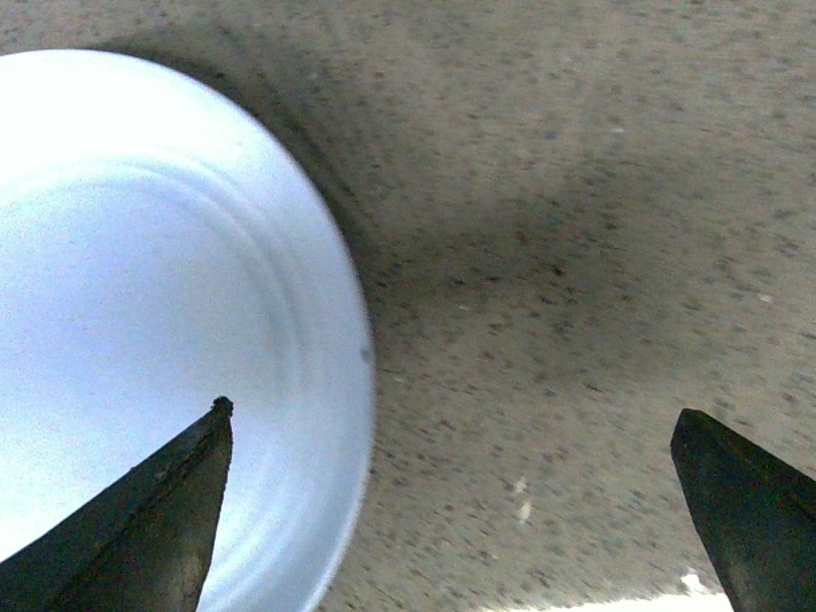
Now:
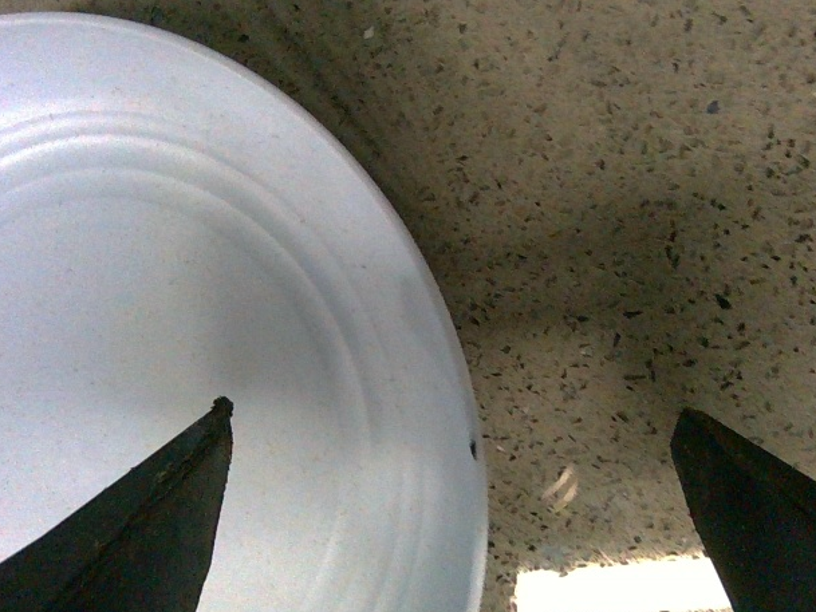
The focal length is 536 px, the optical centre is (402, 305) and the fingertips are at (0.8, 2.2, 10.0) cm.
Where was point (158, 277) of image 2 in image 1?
[145, 249]
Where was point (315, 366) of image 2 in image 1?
[261, 316]
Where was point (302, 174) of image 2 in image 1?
[256, 171]
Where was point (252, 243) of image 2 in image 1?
[216, 222]
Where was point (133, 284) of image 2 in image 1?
[125, 254]
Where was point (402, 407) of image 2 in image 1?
[324, 344]
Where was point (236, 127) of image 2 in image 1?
[211, 135]
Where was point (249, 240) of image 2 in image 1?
[214, 220]
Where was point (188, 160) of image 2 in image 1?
[172, 159]
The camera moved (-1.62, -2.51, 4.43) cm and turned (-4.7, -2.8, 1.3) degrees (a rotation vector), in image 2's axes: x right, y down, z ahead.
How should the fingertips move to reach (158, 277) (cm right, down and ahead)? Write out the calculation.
Same point in image 1: (145, 249)
Lens distortion: small
Corrected for the turn = (145, 249) rotated by (4.7, 2.8, -1.3) degrees = (172, 211)
Parallax in y = 211 − 277 = -66 px
Pixels from centre = 211 − 305 = -94 px
Depth = (focal length × move down − pixels from centre × move ahead) / parallax = (536 × (-2.51) − (-94) × 4.43) / (-66) = (-1345.36 − (-416.42)) / (-66) = -928.94 / (-66) = 14.1 cm
Right of the camera = (x − centre x) × depth / focal length = (158 − 402) × 14.1 / 536 = -6.4 cm
Down from the camera = (y − centre y) × depth / focal length = (277 − 305) × 14.1 / 536 = -0.7 cm
From the fingertips = (right, down, depth) − fingertips = (-6.4, -0.7, 14.1) − (0.8, 2.2, 10.0) = (-7.2, -2.9, 4.1) cm
Between the fingers? no
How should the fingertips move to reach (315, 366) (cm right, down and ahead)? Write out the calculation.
Same point in image 1: (261, 316)
Lens distortion: small
Corrected for the turn = (261, 316) rotated by (4.7, 2.8, -1.3) degrees = (288, 275)
Parallax in y = 275 − 366 = -91 px
Pixels from centre = 275 − 305 = -30 px
Depth = (focal length × move down − pixels from centre × move ahead) / parallax = (536 × (-2.51) − (-30) × 4.43) / (-91) = (-1345.36 − (-132.9)) / (-91) = -1212.46 / (-91) = 13.3 cm
Right of the camera = (x − centre x) × depth / focal length = (315 − 402) × 13.3 / 536 = -2.2 cm
Down from the camera = (y − centre y) × depth / focal length = (366 − 305) × 13.3 / 536 = 1.5 cm
From the fingertips = (right, down, depth) − fingertips = (-2.2, 1.5, 13.3) − (0.8, 2.2, 10.0) = (-3.0, -0.7, 3.3) cm
Between the fingers? no
